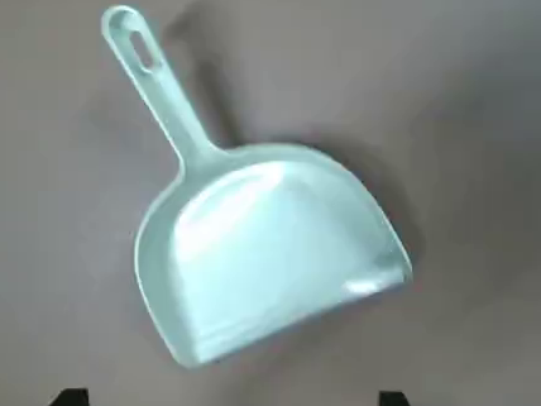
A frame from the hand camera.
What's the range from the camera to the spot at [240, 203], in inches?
Approximately 17.9 inches.
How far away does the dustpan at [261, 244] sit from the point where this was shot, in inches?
Roughly 18.0 inches.
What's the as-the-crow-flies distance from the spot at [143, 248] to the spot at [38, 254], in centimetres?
Approximately 11.1 centimetres.
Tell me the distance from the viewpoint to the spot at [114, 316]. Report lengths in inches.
I'd say 18.9 inches.
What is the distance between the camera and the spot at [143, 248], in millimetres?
I'd say 464 millimetres.
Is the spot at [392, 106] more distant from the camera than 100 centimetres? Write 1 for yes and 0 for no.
0
